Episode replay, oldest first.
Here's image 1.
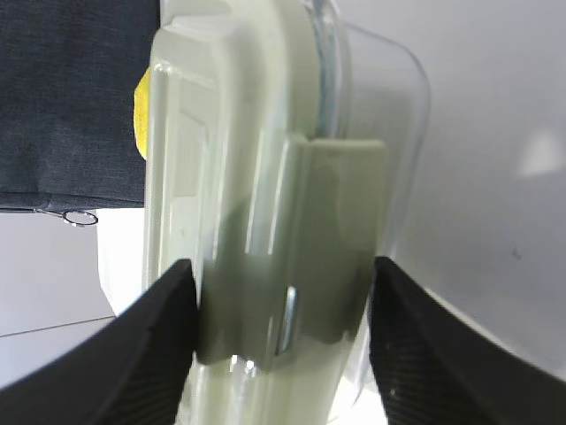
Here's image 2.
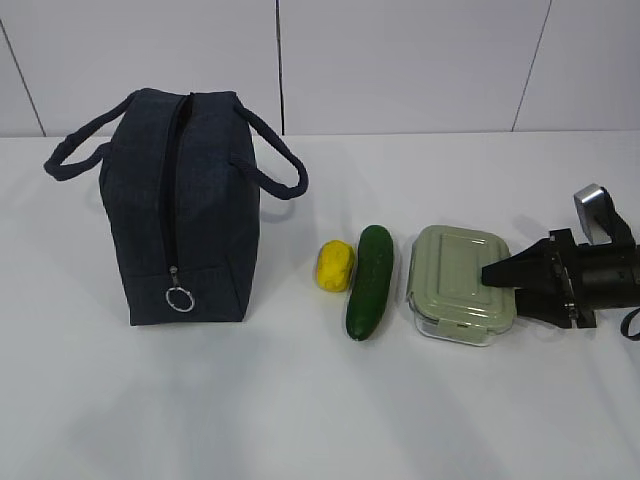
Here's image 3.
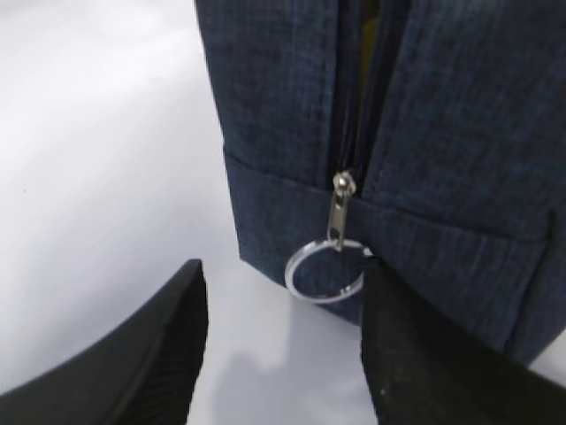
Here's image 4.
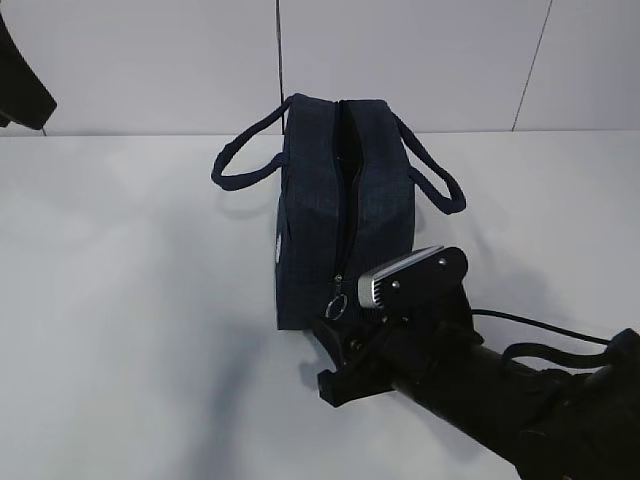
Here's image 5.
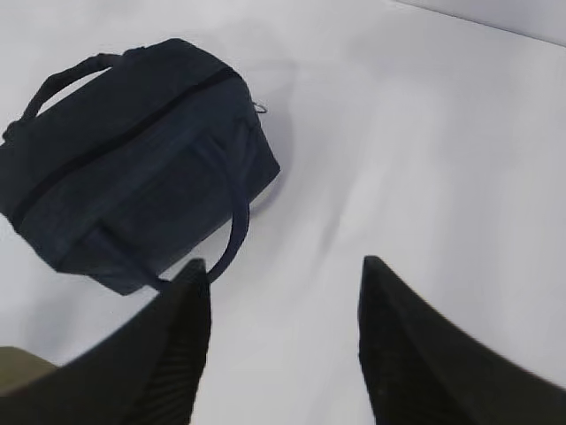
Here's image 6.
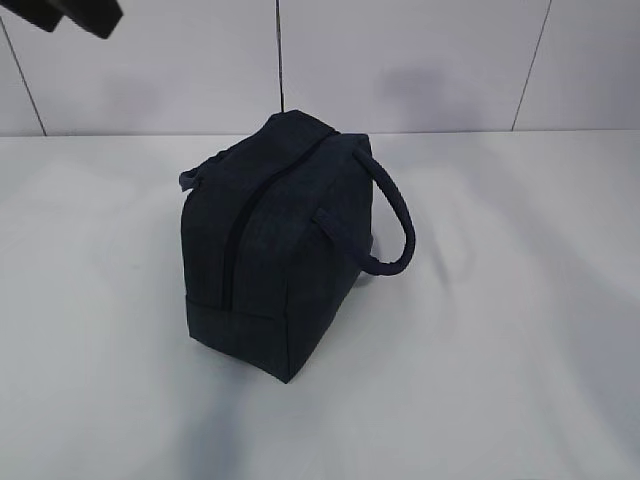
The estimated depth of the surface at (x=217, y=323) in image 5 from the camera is 48.2 centimetres.
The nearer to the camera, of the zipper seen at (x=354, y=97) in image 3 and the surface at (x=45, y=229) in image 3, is the zipper seen at (x=354, y=97) in image 3.
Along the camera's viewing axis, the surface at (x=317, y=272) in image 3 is 16.4 centimetres out.
